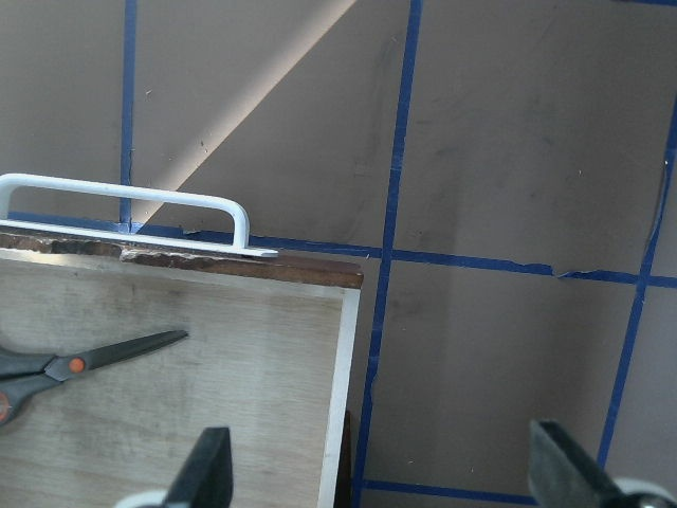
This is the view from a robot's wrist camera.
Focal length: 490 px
> Compute the depth of the spot at pixel (368, 324) in camera coordinates.
The spot at pixel (368, 324) sits about 46.2 cm away.
> Could you work out the distance between the spot at pixel (530, 370) and the spot at pixel (317, 62)?
Around 34.2 cm.
> What's the 3D distance the spot at pixel (65, 416) to the spot at pixel (410, 25)?
Roughly 40.8 cm in a straight line.
> Along the camera's depth axis, how much farther is the spot at pixel (410, 25) than the spot at pixel (223, 329)?
My estimate is 6.4 cm.
> So which is further, the spot at pixel (530, 370) or the spot at pixel (65, 416)?
It would be the spot at pixel (530, 370).
> What distance separates the spot at pixel (317, 62) from the camera?
The spot at pixel (317, 62) sits about 42.1 cm away.
> What's the as-the-crow-flies distance from the spot at pixel (368, 324) to the spot at pixel (19, 76)?
Estimated: 38.2 cm.
> What's the camera depth reading for the spot at pixel (19, 76)?
Looks like 43.0 cm.
